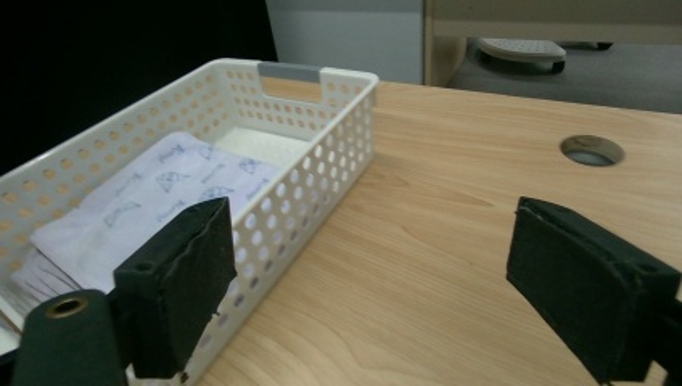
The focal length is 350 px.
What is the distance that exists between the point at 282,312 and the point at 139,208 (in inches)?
6.09

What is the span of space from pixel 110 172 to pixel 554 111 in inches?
17.53

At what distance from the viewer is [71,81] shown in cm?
90.9

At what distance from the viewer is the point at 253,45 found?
1326 mm

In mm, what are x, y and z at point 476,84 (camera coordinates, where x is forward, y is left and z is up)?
(1618, -634, 502)

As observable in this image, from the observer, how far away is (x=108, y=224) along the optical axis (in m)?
0.277

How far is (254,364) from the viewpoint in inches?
8.32

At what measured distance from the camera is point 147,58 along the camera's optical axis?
104.7cm

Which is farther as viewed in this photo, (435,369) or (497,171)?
(497,171)

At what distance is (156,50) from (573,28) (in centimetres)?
130.6

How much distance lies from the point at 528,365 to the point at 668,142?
26.2cm

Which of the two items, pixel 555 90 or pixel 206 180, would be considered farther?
pixel 555 90

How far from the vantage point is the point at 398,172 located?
0.328 m

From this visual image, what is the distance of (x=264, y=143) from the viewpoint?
1.290 feet

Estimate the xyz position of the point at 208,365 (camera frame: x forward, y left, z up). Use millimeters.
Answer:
(213, 81, -106)

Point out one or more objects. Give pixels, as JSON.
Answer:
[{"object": "basket", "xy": [354, 89]}]

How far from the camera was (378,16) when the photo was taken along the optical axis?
1327mm

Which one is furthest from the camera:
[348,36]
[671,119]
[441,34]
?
[348,36]
